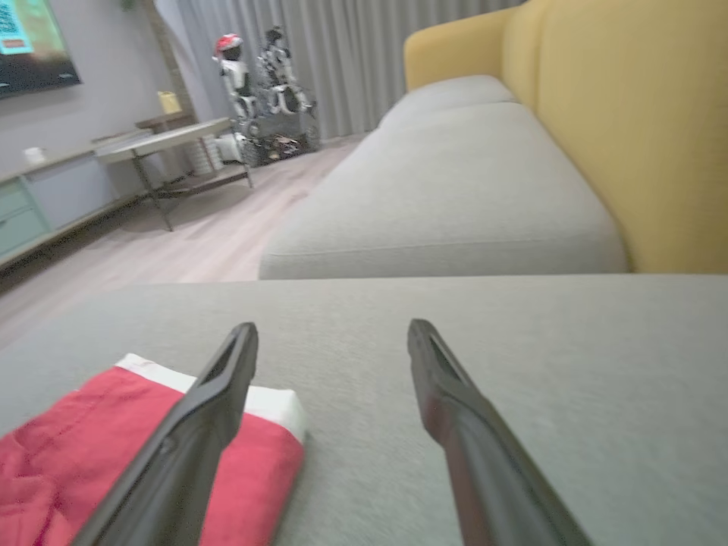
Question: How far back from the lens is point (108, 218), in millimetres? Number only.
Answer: 2647

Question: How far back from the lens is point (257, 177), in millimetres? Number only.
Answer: 2884

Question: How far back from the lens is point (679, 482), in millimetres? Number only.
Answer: 173

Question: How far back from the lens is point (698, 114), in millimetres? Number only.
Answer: 411

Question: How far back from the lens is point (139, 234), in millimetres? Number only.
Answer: 2128

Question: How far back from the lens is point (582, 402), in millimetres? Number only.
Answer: 221

